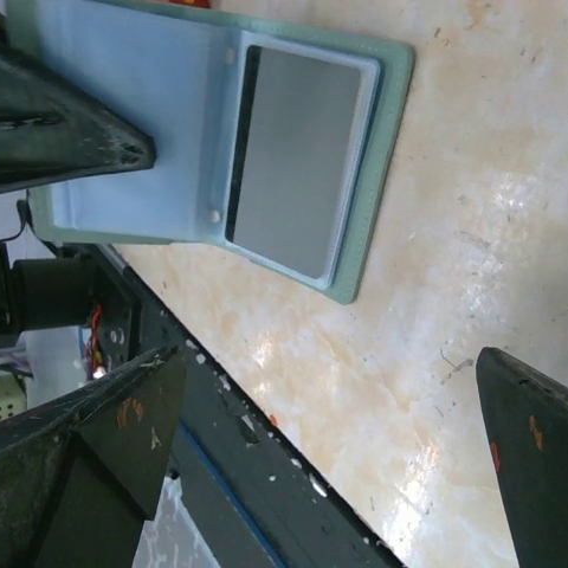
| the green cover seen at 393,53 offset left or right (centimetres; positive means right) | +2.4 |
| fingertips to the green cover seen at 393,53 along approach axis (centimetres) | 10.5 |
